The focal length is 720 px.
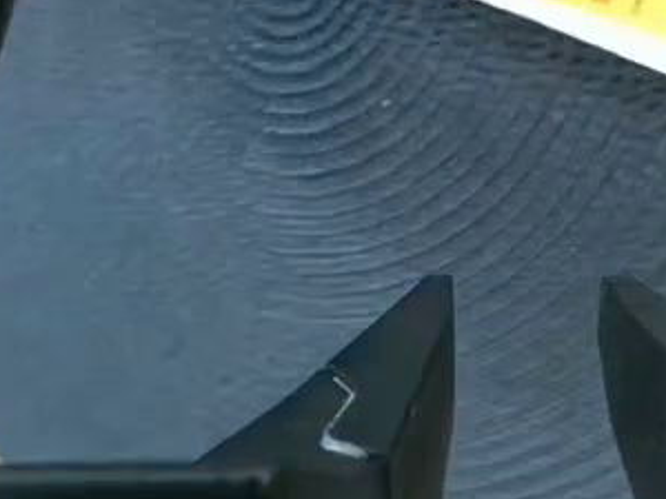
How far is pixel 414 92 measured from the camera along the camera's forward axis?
17.4 cm

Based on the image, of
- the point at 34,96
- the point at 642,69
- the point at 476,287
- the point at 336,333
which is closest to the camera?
the point at 642,69

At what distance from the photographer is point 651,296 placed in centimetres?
9.2

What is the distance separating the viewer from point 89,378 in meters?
0.245

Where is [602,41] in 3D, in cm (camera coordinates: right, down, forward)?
(5.7, -4.4, 14.4)

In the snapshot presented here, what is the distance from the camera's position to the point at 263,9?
0.195m

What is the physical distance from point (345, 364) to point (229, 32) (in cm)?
14.6

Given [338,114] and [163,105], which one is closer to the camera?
[338,114]

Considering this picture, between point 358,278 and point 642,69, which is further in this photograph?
point 358,278

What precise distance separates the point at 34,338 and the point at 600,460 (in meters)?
0.184

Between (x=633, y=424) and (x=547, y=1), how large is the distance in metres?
0.099

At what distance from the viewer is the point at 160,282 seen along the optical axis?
22.5cm

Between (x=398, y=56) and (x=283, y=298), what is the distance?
0.072 meters

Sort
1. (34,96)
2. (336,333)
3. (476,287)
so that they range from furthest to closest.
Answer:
(34,96) > (336,333) > (476,287)

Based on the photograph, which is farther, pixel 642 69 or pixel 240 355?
pixel 240 355

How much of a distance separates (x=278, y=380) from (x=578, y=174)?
100 millimetres

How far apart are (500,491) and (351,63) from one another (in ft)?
0.363

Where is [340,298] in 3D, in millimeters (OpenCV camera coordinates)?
(3, 12, 192)

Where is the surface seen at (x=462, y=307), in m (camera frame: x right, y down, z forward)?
(0.031, 0.014, 0.173)

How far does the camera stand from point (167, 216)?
8.71 inches

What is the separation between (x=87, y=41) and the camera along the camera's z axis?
0.758ft

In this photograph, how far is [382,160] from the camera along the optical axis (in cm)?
18.0

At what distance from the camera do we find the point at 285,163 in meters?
0.197
